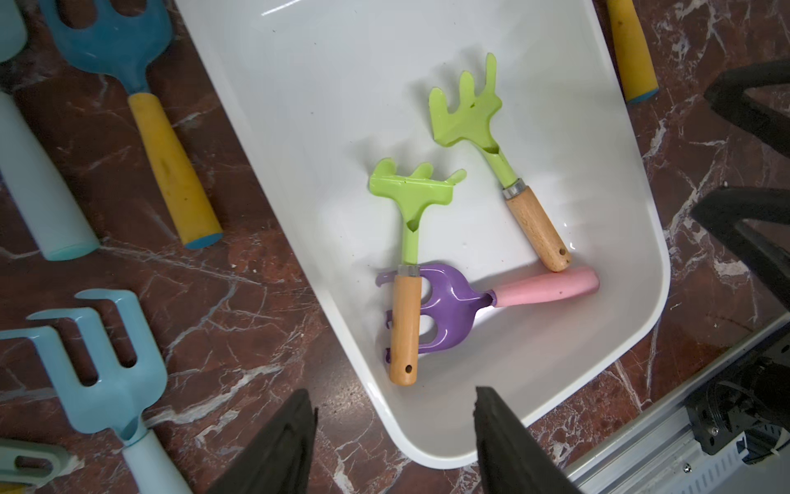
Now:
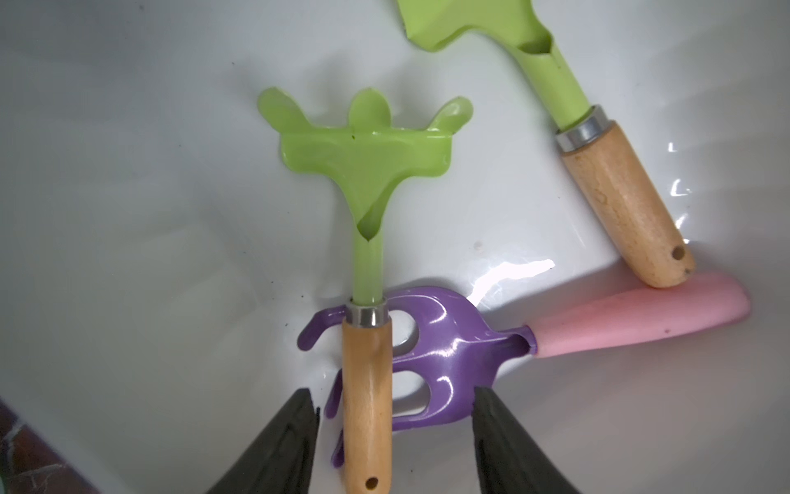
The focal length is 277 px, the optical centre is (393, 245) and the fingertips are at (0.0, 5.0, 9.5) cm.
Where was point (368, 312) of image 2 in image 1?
[412, 269]
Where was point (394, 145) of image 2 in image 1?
[425, 188]
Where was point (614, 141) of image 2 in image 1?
[528, 194]
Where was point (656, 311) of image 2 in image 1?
[555, 283]
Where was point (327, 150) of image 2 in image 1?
[393, 186]
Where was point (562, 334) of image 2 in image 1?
[509, 293]
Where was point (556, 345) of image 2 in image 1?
[507, 299]
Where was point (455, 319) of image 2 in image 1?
[453, 284]
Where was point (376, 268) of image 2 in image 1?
[415, 246]
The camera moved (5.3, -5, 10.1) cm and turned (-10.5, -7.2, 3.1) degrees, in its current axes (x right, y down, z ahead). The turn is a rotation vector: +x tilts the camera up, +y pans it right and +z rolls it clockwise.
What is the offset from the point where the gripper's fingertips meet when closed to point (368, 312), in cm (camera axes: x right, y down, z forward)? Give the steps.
Same point in image 1: (412, 269)
Lens distortion: small
Corrected for the turn = (412, 269) rotated by (10.5, 7.2, -3.1) degrees = (448, 216)
Shift in y = 216 - 312 = -96 px
Pixels from centre = 216 - 245 = -29 px
Depth = (focal length × move down - pixels from centre × move ahead) / shift = (277 × (-5) - (-29) × 10.1) / (-96) = (-1385 - (-292.9)) / (-96) = -1092.1 / (-96) = 11.4 cm
Right of the camera ≈ -1.0 cm
Down from the camera ≈ 2.6 cm
From the fingertips = (right, down, depth) - fingertips = (-1.0, 2.6, 11.4) - (0.0, 5.0, 9.5) = (-1.0, -2.4, 1.9) cm
Between the fingers? no
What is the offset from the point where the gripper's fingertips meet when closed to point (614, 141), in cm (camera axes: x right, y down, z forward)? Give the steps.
Same point in image 1: (528, 194)
Lens distortion: small
Corrected for the turn = (528, 194) rotated by (10.5, 7.2, -3.1) degrees = (579, 123)
Shift in x = 579 - 614 = -35 px
Pixels from centre = 579 - 393 = 186 px
Depth = (focal length × move right - pixels from centre × move ahead) / shift = (277 × 5.3 - 186 × 10.1) / (-35) = (1468.1 - 1878.6) / (-35) = -410.5 / (-35) = 11.7 cm
Right of the camera ≈ 9.4 cm
Down from the camera ≈ -4.1 cm
From the fingertips = (right, down, depth) - fingertips = (9.4, -4.1, 11.7) - (0.0, 5.0, 9.5) = (9.4, -9.1, 2.2) cm
Between the fingers? no
